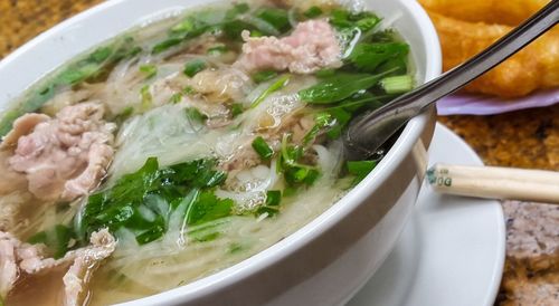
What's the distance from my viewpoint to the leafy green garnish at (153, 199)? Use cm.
42.4
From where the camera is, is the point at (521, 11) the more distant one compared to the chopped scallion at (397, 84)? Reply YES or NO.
YES
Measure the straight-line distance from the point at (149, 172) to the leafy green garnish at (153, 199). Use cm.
1.9
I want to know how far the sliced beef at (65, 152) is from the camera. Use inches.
18.5
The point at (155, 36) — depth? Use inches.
22.0
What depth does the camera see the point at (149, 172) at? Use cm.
44.0
